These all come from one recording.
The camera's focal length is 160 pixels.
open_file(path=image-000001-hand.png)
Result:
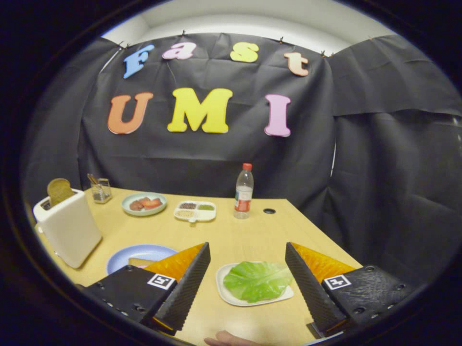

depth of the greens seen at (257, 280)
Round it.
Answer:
9 inches
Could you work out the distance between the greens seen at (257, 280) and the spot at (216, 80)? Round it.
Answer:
42 inches
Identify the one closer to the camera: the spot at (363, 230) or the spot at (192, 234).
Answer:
the spot at (192, 234)
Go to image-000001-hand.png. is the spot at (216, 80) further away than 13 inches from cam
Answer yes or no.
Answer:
yes
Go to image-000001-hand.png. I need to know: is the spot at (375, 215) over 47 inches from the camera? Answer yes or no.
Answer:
no
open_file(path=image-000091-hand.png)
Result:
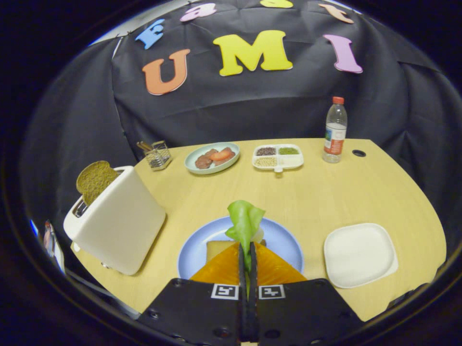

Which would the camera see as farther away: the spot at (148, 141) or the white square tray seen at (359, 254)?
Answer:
the spot at (148, 141)
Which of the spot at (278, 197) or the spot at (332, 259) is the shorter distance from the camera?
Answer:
the spot at (332, 259)
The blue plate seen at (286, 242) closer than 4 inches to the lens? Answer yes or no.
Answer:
no
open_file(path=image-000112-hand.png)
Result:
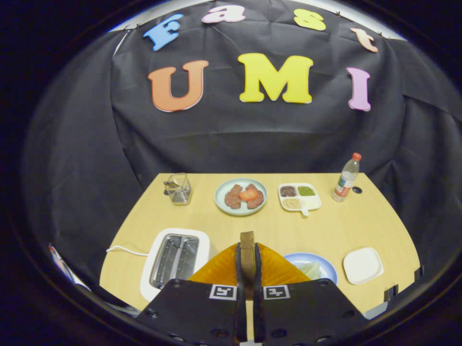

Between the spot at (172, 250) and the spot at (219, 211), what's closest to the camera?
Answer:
the spot at (172, 250)
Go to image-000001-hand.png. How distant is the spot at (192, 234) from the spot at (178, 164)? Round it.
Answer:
21 inches
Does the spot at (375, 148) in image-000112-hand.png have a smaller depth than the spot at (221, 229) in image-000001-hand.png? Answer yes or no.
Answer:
no
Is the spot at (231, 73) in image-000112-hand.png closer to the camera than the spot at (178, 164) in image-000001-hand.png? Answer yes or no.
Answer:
yes
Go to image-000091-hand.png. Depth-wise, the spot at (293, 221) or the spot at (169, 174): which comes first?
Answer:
the spot at (293, 221)
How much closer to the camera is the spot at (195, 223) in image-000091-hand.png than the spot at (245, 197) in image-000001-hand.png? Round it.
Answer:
9 inches
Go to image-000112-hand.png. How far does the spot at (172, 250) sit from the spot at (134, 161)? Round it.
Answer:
32 inches
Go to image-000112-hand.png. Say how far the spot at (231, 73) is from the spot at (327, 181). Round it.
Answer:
30 inches
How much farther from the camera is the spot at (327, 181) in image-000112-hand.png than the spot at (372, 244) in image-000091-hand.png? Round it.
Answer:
19 inches
